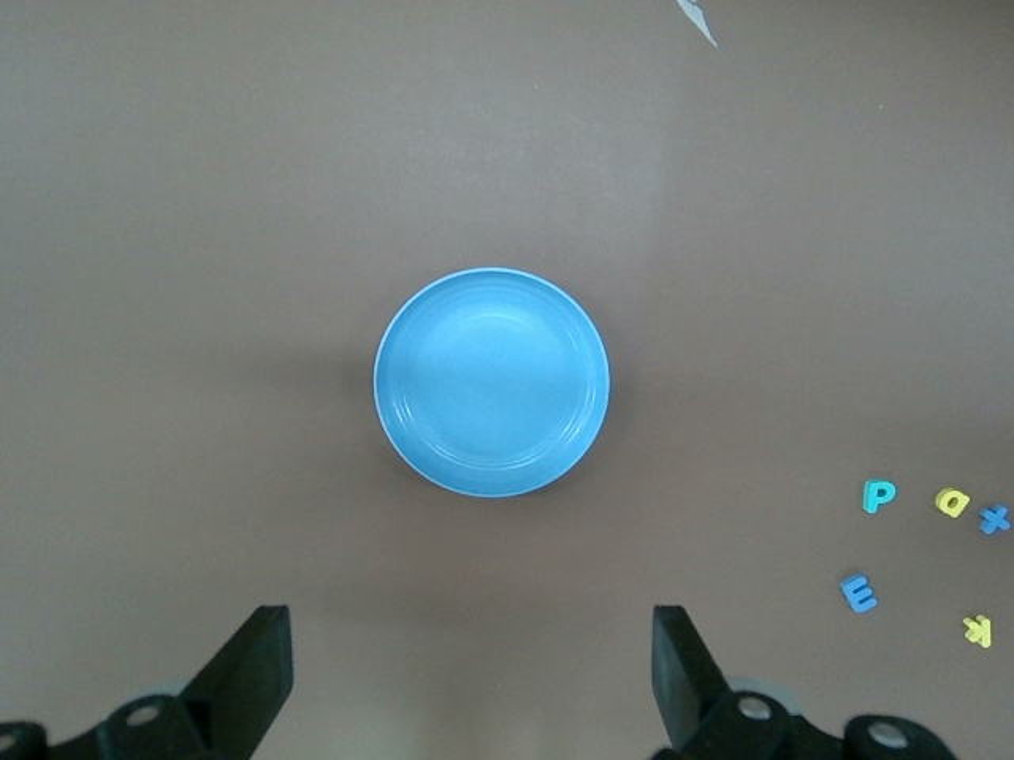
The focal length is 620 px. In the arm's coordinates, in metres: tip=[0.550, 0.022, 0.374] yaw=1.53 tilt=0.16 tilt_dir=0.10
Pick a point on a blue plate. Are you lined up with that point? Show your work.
Blue plate: at (491, 372)
Where the gripper would land: (488, 352)
Error right in the image ≈ 0.002 m
Error up in the image ≈ -0.019 m
Image right, in the arm's axes = (cos(yaw), sin(yaw)) = (cos(1.53), sin(1.53)) = (0.041, 0.999)
Image up, in the arm's axes = (-sin(yaw), cos(yaw)) = (-0.999, 0.041)
Move = error right · image right + error up · image up = 0.002 · (0.041, 0.999) + (-0.019) · (-0.999, 0.041) = (0.019, 0.001) m
New position = tip + move = (0.550, 0.022) + (0.019, 0.001) = (0.569, 0.023) m
Length of the move = √(0.019² + 0.001²) = 0.019 m
Lined up (within 0.02 m)? 0.019 < 0.02, so yes
